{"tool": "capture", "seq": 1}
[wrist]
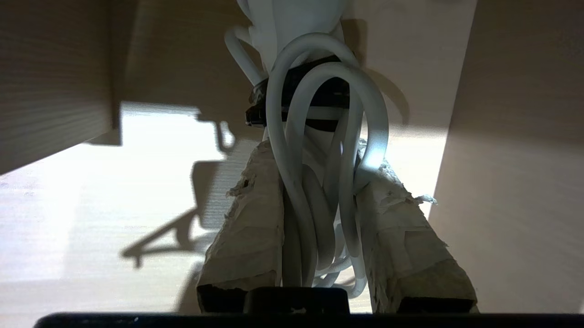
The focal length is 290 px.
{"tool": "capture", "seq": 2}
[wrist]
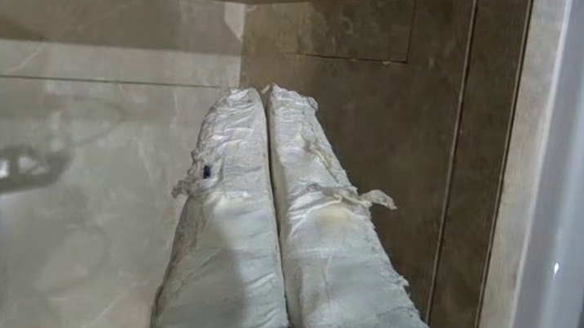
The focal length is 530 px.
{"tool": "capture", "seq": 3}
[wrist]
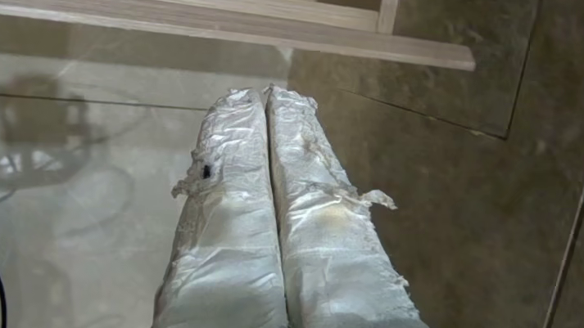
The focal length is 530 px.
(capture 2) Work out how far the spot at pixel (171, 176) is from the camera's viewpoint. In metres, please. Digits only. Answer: 0.896
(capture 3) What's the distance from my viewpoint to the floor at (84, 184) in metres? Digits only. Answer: 0.726
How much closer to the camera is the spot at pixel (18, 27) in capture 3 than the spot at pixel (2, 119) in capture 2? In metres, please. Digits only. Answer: 0.115
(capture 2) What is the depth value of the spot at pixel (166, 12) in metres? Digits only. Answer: 0.829
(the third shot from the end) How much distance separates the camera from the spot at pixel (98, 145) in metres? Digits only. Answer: 0.204
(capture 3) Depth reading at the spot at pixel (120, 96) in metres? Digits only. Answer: 0.707
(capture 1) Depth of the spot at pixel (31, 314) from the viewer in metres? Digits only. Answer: 0.218
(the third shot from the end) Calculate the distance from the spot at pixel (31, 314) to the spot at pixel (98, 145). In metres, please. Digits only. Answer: 0.141
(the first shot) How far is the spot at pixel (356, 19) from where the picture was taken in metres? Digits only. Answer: 0.215
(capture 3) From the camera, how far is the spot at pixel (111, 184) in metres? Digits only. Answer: 0.744
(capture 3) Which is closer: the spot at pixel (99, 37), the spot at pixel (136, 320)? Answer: spot at pixel (99, 37)
